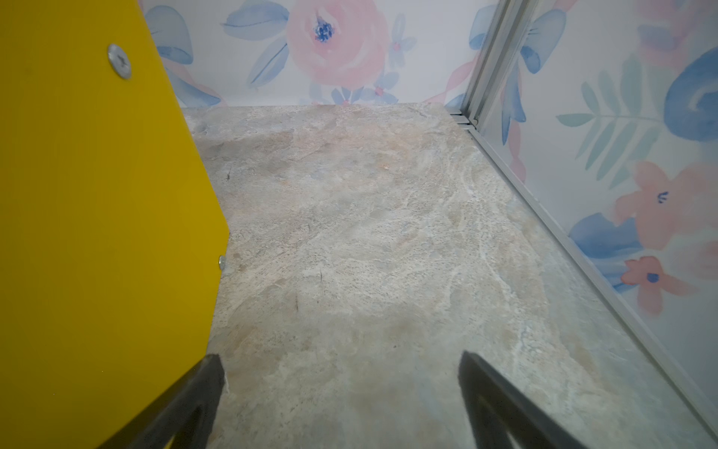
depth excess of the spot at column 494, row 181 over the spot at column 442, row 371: 12 cm
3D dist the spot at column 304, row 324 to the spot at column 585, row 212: 33 cm
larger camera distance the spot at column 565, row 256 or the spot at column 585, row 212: The spot at column 585, row 212
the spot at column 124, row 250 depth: 10 cm
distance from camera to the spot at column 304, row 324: 18 cm
